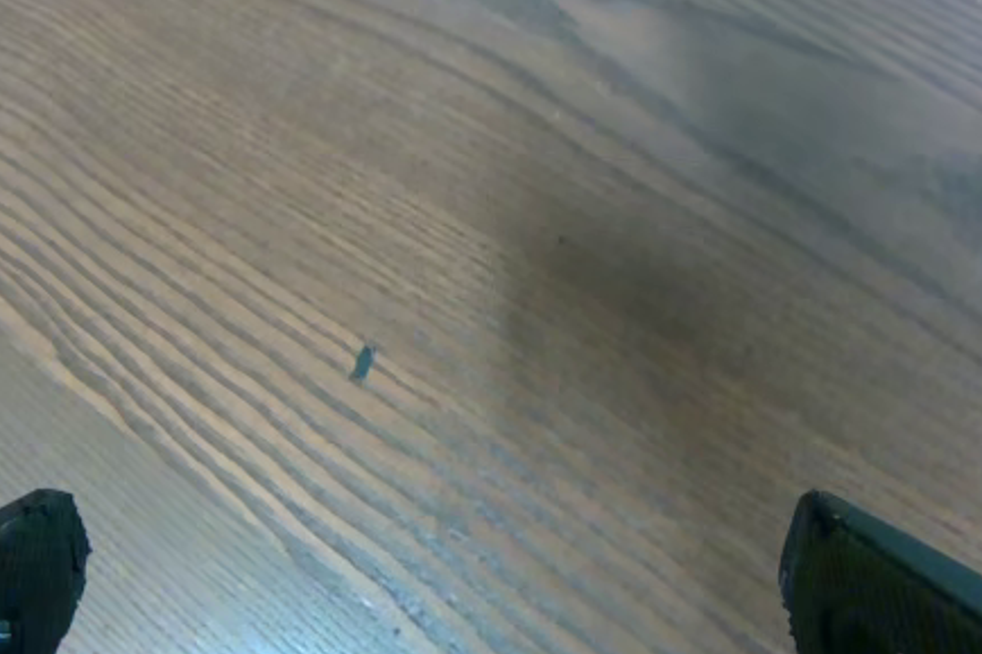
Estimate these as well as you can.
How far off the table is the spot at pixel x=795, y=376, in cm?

It's 0 centimetres up.

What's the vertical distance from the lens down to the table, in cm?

It's 28 centimetres up.

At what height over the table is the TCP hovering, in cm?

I'd estimate 18 centimetres.

